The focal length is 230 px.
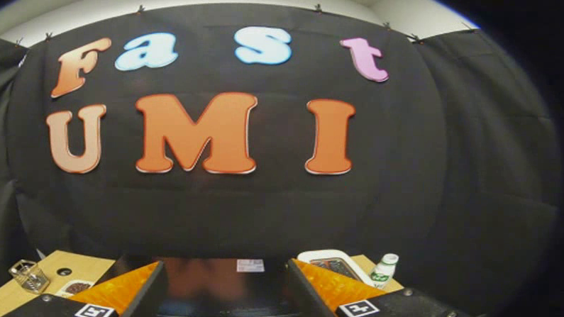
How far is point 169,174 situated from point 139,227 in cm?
22.2

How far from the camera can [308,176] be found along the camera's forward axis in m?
0.665

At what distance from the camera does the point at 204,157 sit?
1.948 ft

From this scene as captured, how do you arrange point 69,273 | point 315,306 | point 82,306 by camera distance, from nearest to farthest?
1. point 82,306
2. point 315,306
3. point 69,273

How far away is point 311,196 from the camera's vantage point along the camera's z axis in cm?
67.0

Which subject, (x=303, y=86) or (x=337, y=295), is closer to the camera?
(x=337, y=295)

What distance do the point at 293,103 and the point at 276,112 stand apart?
2.33 inches

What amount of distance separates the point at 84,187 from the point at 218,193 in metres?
0.446

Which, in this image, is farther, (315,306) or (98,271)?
(98,271)

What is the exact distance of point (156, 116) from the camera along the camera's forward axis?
0.558 m

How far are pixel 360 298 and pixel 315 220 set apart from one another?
0.612 metres

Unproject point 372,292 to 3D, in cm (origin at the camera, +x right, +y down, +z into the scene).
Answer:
(5.1, 7.3, 9.3)

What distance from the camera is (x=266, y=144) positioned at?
62.5 cm

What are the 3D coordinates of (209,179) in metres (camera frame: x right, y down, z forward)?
(-0.195, 0.065, 0.604)

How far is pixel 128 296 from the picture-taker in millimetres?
72

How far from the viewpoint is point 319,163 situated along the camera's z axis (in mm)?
667

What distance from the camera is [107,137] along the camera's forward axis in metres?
0.531
